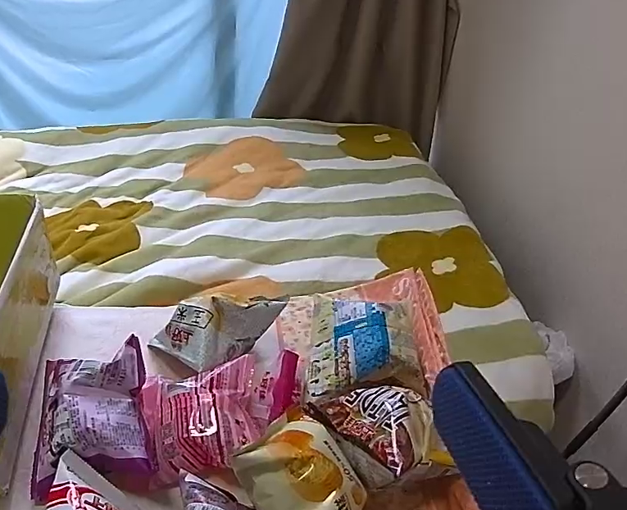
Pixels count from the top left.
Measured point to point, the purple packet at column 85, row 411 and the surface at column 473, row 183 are 118.0 cm apart.
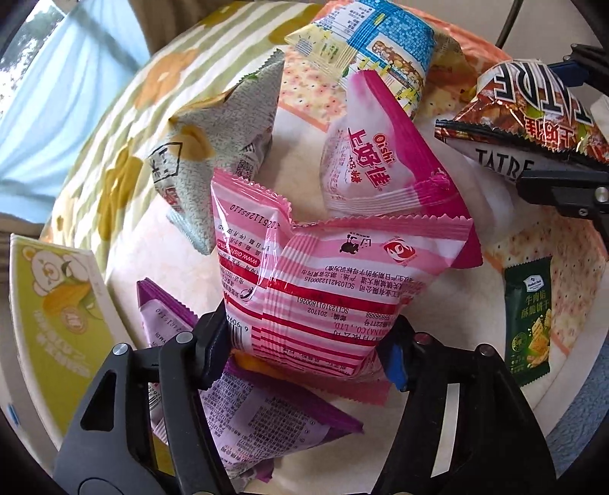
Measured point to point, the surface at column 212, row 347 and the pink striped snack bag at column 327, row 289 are 4.4 cm apart.
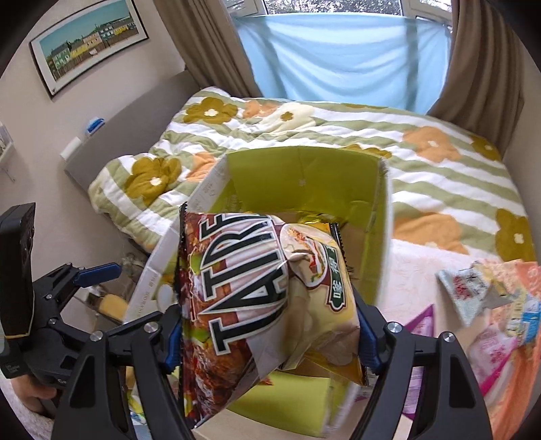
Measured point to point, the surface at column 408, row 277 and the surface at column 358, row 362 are 22.6 cm apart.
